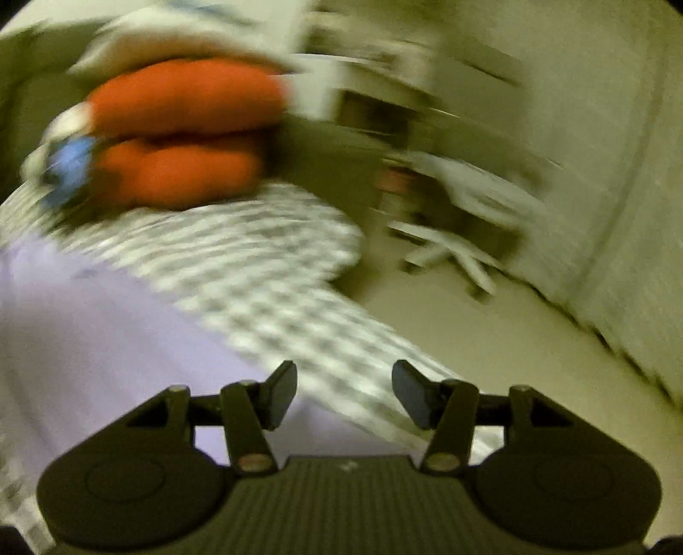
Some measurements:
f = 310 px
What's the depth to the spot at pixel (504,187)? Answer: Approximately 41 inches.
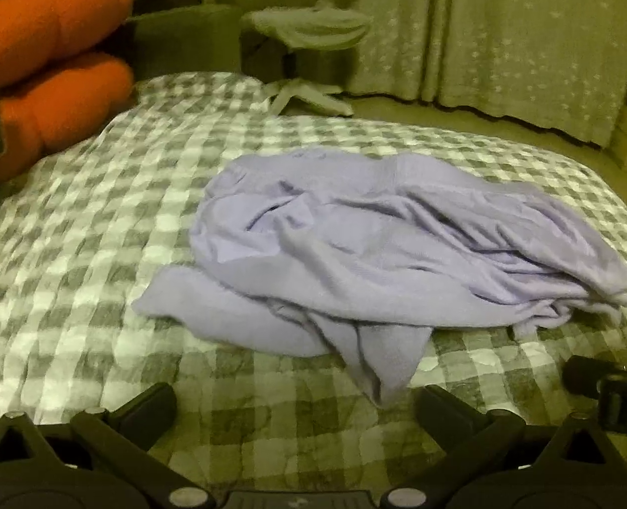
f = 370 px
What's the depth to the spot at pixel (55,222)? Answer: Approximately 9 inches.
